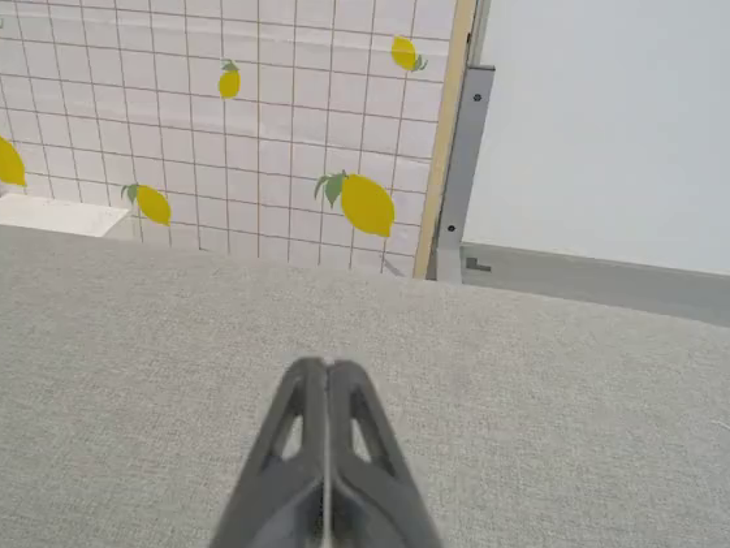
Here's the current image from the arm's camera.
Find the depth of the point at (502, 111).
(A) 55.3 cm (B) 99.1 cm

(B) 99.1 cm

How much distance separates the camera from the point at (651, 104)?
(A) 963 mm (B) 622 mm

(A) 963 mm

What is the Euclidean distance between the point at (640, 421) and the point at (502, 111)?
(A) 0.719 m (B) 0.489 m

(A) 0.719 m

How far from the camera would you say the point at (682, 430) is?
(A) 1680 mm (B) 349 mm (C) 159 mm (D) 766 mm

(B) 349 mm

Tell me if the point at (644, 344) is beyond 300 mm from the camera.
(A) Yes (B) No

(A) Yes

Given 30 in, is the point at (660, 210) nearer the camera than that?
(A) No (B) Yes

(A) No

